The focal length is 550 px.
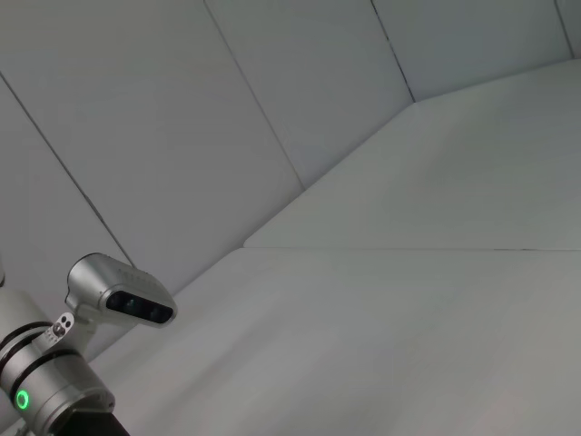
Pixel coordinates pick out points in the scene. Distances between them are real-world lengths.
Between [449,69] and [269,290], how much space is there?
0.676 metres

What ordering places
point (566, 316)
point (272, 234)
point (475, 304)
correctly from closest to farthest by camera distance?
point (566, 316) → point (475, 304) → point (272, 234)

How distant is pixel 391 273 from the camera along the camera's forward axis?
0.648 m

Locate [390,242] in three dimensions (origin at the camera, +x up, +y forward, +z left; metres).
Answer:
(-0.029, 0.721, -0.124)

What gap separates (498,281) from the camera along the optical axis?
0.529 m

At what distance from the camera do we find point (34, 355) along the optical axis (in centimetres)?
45.6

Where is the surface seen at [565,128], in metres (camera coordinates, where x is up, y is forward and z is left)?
(0.126, 0.756, -0.366)

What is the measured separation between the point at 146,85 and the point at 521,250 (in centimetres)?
68.8

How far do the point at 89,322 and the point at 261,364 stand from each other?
209 mm

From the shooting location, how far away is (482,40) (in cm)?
108.3

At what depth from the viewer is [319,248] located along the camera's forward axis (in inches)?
32.70

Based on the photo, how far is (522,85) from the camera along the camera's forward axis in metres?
0.997

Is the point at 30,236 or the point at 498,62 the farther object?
the point at 498,62

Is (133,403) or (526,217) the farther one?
(133,403)

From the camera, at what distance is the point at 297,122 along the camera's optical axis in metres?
1.138

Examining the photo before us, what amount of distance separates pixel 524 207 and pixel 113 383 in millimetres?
597

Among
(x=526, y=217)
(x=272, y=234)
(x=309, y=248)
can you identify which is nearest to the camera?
(x=526, y=217)

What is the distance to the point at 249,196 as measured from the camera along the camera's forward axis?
1.083m

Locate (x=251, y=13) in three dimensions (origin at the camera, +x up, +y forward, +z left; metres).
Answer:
(0.399, 1.064, 0.086)

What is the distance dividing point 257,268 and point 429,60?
628 millimetres

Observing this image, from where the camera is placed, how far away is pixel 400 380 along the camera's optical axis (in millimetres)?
476

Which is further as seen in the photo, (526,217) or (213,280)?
(213,280)

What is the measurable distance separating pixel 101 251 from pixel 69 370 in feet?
1.651
